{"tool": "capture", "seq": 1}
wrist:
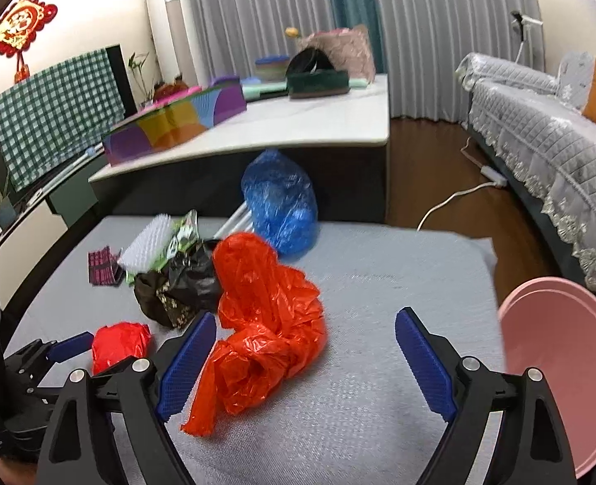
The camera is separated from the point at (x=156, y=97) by four hundred forty-five millimetres.
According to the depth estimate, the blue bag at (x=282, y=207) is two hundred fifty-five millimetres from the camera.
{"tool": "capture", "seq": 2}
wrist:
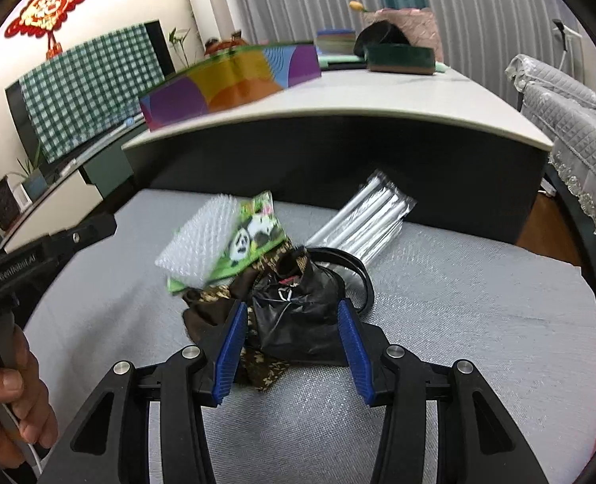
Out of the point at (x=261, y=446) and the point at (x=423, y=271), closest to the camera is the point at (x=261, y=446).
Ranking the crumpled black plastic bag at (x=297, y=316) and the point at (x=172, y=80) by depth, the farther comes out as the point at (x=172, y=80).
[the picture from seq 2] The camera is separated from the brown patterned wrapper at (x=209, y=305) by one hundred thirty-one millimetres.
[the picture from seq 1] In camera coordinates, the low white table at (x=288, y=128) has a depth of two hundred ninety-two millimetres.
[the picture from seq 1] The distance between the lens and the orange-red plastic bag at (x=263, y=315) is one hundred forty-seven millimetres.
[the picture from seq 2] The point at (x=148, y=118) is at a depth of three hundred eighteen millimetres.
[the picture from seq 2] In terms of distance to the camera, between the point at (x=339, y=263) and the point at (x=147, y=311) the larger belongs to the point at (x=147, y=311).
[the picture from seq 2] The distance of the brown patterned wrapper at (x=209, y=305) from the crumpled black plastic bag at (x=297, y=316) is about fifty-two millimetres.
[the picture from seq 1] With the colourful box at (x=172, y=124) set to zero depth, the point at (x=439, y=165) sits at seven hundred seventeen millimetres.
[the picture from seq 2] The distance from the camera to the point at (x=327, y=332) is one hundred twenty-two millimetres.
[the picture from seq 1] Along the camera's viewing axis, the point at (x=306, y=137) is two hundred forty-six millimetres out.
